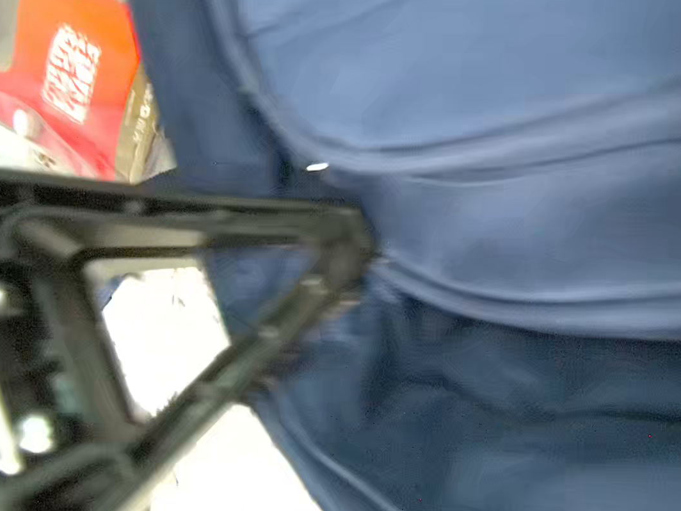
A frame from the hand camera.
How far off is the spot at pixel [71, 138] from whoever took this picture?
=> 242 millimetres
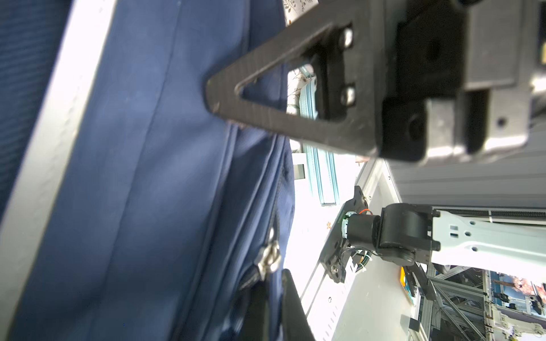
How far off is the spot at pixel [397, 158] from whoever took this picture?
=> 77 millimetres
